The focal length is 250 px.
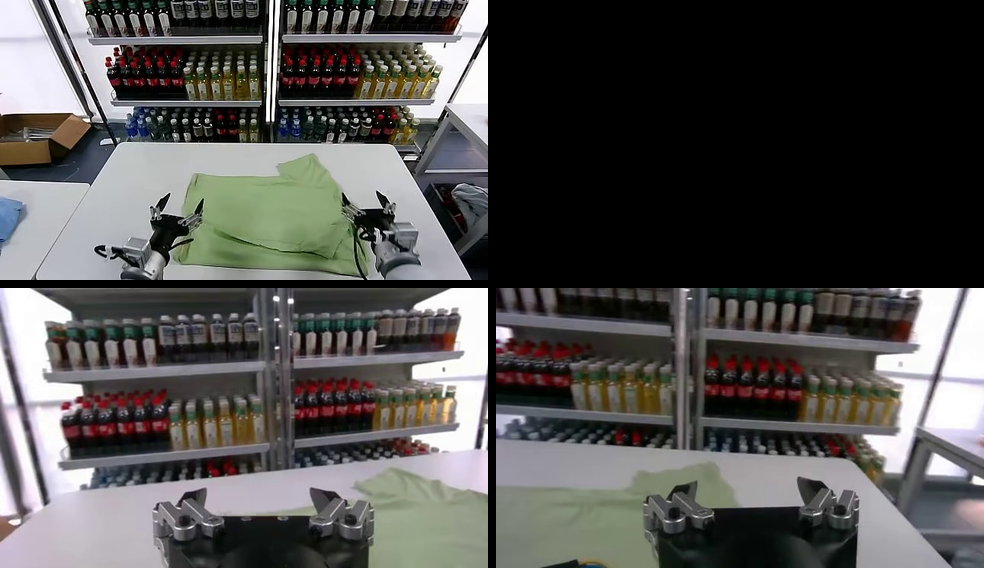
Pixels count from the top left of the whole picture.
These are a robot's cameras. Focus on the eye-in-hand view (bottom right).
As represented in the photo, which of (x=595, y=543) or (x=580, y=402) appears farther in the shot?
(x=580, y=402)

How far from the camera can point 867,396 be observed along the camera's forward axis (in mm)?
1031

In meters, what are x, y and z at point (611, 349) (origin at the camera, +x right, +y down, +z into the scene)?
(-0.653, -0.398, 1.235)

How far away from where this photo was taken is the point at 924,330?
130.4cm

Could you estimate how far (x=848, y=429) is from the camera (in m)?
1.046

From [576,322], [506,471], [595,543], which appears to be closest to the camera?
[595,543]

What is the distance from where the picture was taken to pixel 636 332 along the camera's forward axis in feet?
3.234

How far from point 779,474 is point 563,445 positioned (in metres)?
0.506

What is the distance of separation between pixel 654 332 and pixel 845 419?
0.855 m

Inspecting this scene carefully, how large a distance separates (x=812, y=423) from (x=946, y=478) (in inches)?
58.12

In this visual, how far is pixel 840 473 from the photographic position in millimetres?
565

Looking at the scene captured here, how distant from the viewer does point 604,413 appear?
102.8 centimetres

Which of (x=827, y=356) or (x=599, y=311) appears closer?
(x=599, y=311)

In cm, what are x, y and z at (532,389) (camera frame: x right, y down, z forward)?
(-88.2, -16.6, 104.0)

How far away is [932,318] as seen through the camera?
4.283ft

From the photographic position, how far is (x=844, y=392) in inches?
40.62

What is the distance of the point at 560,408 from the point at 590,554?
924 millimetres
